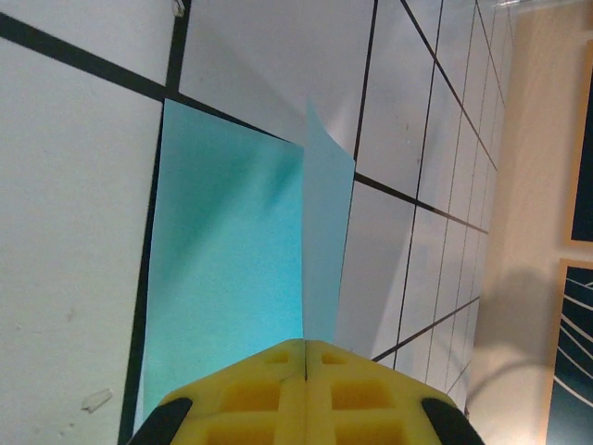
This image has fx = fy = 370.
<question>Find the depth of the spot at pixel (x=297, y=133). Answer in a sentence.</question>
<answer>The photo places the spot at pixel (x=297, y=133) at a depth of 5.1 inches.</answer>
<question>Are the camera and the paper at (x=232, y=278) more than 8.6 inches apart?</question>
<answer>no</answer>
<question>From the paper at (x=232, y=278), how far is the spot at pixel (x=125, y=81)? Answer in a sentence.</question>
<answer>Taking depth into account, the paper at (x=232, y=278) and the spot at pixel (x=125, y=81) are 2.3 inches apart.</answer>
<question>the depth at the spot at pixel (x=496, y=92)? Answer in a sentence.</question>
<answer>The camera's distance to the spot at pixel (x=496, y=92) comes out to 19.3 inches.</answer>
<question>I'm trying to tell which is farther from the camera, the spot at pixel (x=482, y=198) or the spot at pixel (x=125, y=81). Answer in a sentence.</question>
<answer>Of the spot at pixel (x=482, y=198) and the spot at pixel (x=125, y=81), the more distant from the viewpoint is the spot at pixel (x=482, y=198).</answer>
